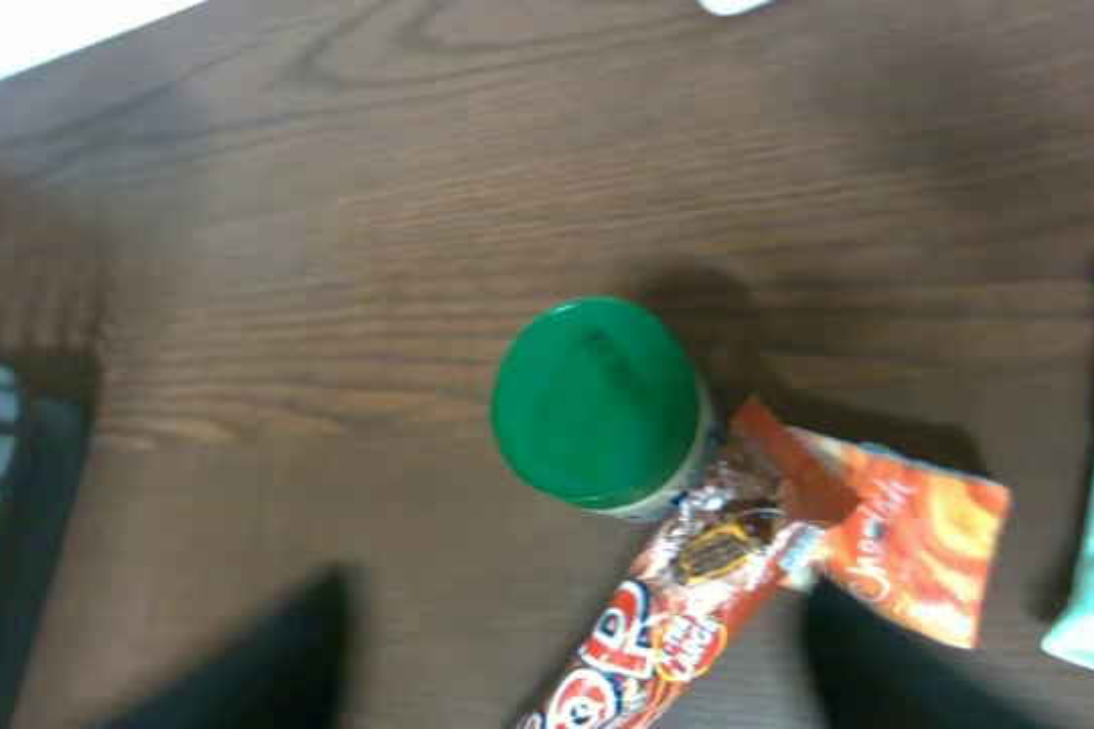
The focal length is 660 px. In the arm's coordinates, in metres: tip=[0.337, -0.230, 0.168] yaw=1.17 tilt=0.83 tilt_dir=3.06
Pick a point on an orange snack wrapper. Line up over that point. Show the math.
Orange snack wrapper: pixel (910, 547)
Going straight down, the gripper lands at: (700, 592)
Gap right in the image: about 0.068 m
Gap up in the image: about 0.015 m
Image right, in the arm's axes = (cos(yaw), sin(yaw)) = (cos(1.17), sin(1.17)) = (0.390, 0.921)
Image up, in the arm's axes = (-sin(yaw), cos(yaw)) = (-0.921, 0.390)
Move = gap right * image right + gap up * image up = 0.068 * (0.390, 0.921) + 0.015 * (-0.921, 0.390) = (0.013, 0.068) m
Target = tip + move = (0.337, -0.230) + (0.013, 0.068) = (0.350, -0.162) m
Length of the move = sqrt(0.013^2 + 0.068^2) = 0.069 m
Lined up before the move (within 0.02 m)? 0.069 >= 0.02, so no
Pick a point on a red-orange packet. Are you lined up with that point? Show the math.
Red-orange packet: pixel (738, 535)
Going straight down, the gripper lands at: (700, 592)
Gap right in the image: about 0.014 m
Gap up in the image: about 0.019 m
Image right, in the arm's axes = (cos(yaw), sin(yaw)) = (cos(1.17), sin(1.17)) = (0.390, 0.921)
Image up, in the arm's axes = (-sin(yaw), cos(yaw)) = (-0.921, 0.390)
Move = gap right * image right + gap up * image up = 0.014 * (0.390, 0.921) + 0.019 * (-0.921, 0.390) = (-0.012, 0.020) m
Target = tip + move = (0.337, -0.230) + (-0.012, 0.020) = (0.325, -0.210) m
Length of the move = sqrt((-0.012)^2 + 0.020^2) = 0.023 m
Lined up (within 0.02 m)? 0.023 >= 0.02, so no
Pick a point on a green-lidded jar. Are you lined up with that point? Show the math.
Green-lidded jar: pixel (602, 408)
Going straight down, the gripper lands at: (700, 592)
Gap right in the image: about -0.021 m
Gap up in the image: about 0.055 m
Image right, in the arm's axes = (cos(yaw), sin(yaw)) = (cos(1.17), sin(1.17)) = (0.390, 0.921)
Image up, in the arm's axes = (-sin(yaw), cos(yaw)) = (-0.921, 0.390)
Move = gap right * image right + gap up * image up = -0.021 * (0.390, 0.921) + 0.055 * (-0.921, 0.390) = (-0.059, 0.002) m
Target = tip + move = (0.337, -0.230) + (-0.059, 0.002) = (0.278, -0.228) m
Length of the move = sqrt((-0.059)^2 + 0.002^2) = 0.059 m
Lined up (within 0.02 m)? 0.059 >= 0.02, so no
